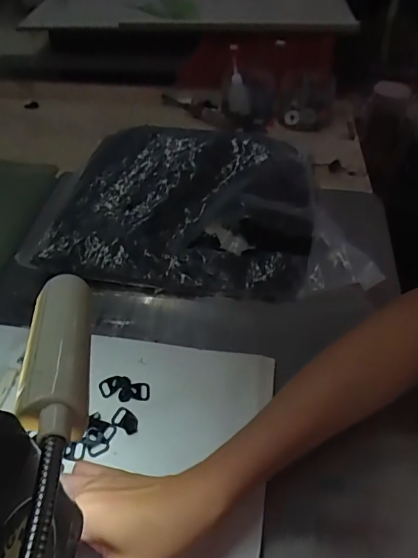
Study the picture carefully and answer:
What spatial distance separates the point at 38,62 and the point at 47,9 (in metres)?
0.196

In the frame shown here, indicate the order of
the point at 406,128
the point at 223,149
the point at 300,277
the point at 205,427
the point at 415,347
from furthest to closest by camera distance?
the point at 406,128
the point at 223,149
the point at 300,277
the point at 205,427
the point at 415,347

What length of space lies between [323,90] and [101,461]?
0.635 meters

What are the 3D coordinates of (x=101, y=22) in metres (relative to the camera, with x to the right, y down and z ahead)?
(-0.236, -0.564, 1.004)

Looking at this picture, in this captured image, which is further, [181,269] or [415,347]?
[181,269]

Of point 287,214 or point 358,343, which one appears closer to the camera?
point 358,343

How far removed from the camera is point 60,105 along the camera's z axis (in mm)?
722

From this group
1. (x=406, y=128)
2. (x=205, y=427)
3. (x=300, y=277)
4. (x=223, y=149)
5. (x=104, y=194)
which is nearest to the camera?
(x=205, y=427)

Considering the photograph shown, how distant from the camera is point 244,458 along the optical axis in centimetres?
29.6

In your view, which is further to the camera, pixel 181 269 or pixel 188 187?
pixel 188 187

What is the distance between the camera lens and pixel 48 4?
3.369 ft

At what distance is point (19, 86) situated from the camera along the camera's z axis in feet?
2.470

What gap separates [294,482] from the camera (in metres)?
0.344

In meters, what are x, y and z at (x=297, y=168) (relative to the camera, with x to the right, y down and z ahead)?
(0.109, -0.135, 0.562)

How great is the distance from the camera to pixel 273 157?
552 mm

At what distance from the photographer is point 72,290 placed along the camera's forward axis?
19.7 cm

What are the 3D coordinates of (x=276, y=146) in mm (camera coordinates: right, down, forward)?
(85, -167, 581)

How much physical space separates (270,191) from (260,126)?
0.253 m

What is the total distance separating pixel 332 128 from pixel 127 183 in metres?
0.387

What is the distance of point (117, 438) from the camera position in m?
0.354

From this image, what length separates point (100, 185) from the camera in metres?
0.499

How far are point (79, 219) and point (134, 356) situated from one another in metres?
0.163

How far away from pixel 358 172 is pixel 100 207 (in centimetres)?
36.5
